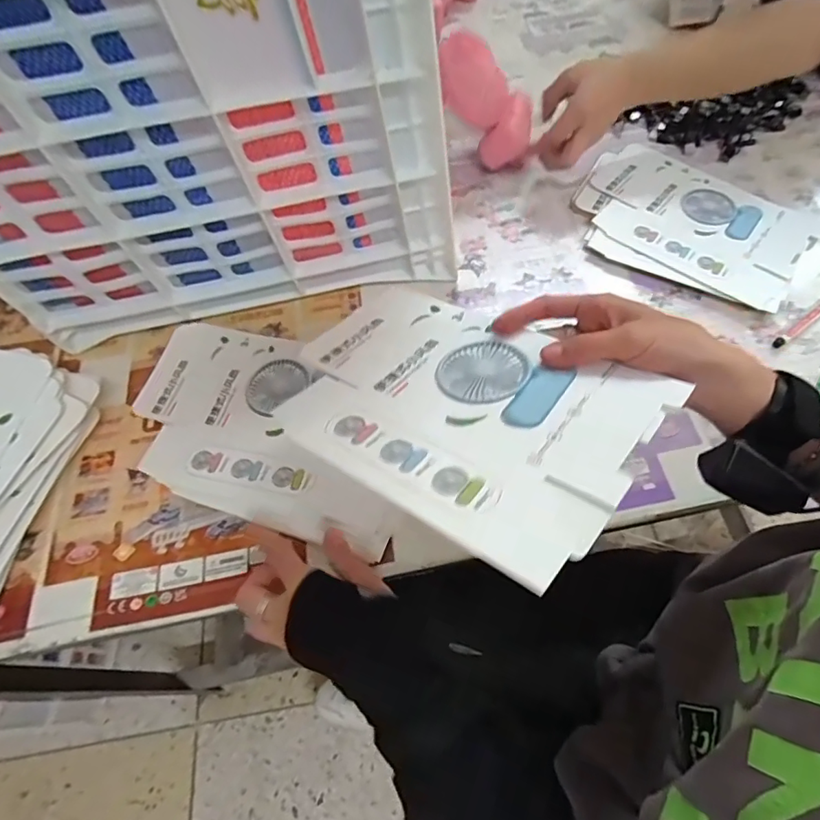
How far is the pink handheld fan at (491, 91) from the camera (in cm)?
62.6
